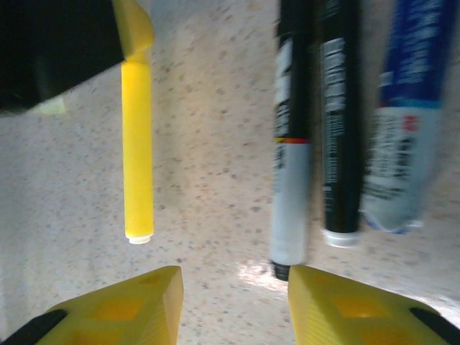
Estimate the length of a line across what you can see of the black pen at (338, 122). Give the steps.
Real size: about 1.4 cm
Endpoints: (322, 123), (360, 122)
Apparent size = sqrt((360 - 322)^2 + (123 - 122)^2) = 38 px
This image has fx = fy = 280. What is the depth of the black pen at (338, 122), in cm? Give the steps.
Distance = focal length * real size / apparent size = 280 * 1.4 / 38 = 10.3 cm
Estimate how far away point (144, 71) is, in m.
0.149
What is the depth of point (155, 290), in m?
0.072
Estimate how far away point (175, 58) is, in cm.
16.4
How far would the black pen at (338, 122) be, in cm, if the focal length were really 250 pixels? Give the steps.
Distance = focal length * real size / apparent size = 250 * 1.4 / 38 = 9.2 cm
